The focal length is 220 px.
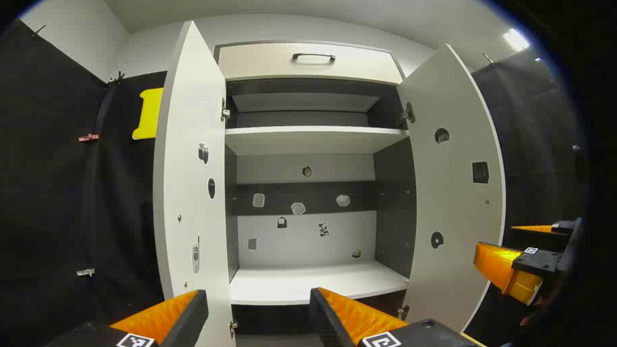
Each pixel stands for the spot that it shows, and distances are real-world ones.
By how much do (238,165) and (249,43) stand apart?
0.456 m

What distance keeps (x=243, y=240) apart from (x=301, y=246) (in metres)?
0.200

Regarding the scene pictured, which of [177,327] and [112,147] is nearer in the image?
[177,327]

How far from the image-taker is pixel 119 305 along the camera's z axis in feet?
1.657

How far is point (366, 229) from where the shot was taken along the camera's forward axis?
0.737m

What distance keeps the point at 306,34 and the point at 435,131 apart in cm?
123.9

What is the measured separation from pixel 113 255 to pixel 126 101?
34.81 inches

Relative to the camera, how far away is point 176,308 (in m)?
0.088

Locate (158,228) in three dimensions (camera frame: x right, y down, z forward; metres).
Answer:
(-0.159, 0.067, 0.184)

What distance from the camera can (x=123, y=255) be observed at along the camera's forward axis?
0.604 m

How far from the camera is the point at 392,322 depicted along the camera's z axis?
84 millimetres

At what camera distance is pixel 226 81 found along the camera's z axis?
491mm

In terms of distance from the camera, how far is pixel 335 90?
1.988ft

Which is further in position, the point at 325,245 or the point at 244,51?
the point at 325,245

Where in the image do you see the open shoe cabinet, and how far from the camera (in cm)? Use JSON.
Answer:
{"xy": [310, 282], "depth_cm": 51.3}

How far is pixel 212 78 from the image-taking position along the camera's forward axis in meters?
0.377

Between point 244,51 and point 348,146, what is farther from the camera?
point 348,146

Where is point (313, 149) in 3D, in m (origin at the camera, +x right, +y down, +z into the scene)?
(0.018, -0.088, 0.698)
